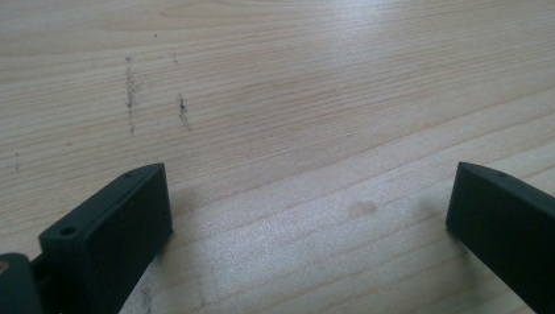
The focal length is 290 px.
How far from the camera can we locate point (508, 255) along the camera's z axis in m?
0.069

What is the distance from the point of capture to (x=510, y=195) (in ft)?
0.218

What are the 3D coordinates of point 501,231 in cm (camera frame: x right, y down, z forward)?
(5.5, 1.8, 7.0)

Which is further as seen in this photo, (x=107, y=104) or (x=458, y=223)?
(x=107, y=104)

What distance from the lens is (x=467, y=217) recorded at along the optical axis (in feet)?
0.261

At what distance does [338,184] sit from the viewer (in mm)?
106

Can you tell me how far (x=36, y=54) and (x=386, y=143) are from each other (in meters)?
0.165

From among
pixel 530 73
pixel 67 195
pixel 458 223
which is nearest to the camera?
pixel 458 223

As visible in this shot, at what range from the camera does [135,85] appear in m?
0.127

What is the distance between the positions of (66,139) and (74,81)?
1.18 inches

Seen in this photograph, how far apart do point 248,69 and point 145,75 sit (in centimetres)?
4.7

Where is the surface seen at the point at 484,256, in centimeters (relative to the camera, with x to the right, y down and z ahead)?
(5.5, 2.6, 7.5)

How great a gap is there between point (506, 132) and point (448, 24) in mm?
62

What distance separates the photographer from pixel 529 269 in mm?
64

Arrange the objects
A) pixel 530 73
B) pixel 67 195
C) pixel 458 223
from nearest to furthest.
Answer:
pixel 458 223, pixel 67 195, pixel 530 73

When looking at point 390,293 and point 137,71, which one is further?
point 137,71

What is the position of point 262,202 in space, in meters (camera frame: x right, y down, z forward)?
(-0.005, 0.017, 0.104)

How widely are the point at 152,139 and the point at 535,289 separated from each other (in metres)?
0.126

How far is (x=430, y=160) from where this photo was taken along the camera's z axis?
0.110m

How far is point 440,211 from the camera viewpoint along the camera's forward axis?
10.1cm

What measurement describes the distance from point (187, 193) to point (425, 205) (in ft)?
0.284

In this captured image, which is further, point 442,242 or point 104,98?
point 104,98

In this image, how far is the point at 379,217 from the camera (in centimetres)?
10.1
